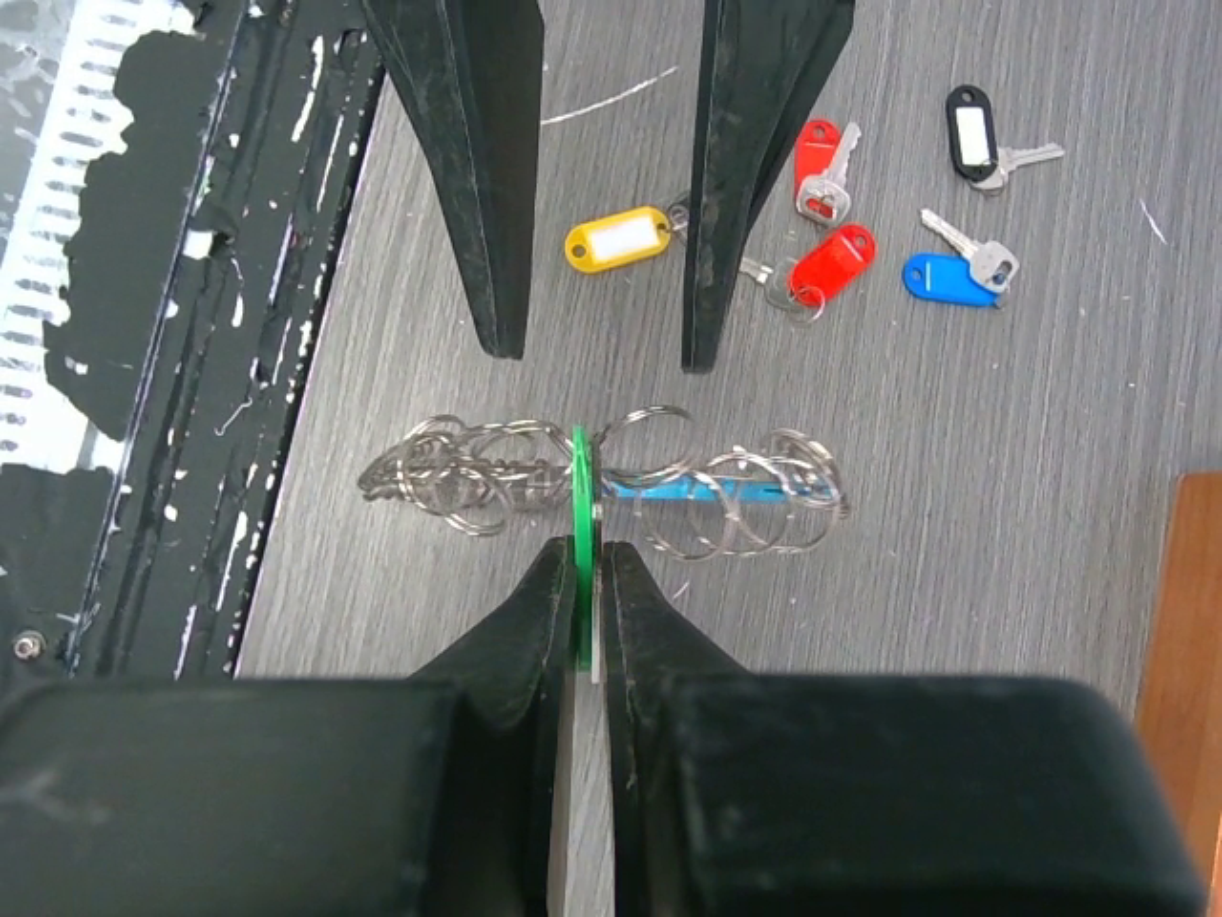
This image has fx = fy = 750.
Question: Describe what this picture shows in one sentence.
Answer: Black gripper fingers hold a green tag by a cluster of metal rings, above a gray wood-grain surface where keys with colored tags lie.

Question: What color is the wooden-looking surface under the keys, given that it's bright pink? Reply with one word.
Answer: Gray

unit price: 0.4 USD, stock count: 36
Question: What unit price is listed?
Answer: The listed unit price is 0.4 USD.

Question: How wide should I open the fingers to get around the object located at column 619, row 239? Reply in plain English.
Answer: The object located at column 619, row 239 has a width of 2.3 centimeters.

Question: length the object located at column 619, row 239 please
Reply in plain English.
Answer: The true length of the object located at column 619, row 239, not its pixel size, is 5.1 centimeters.

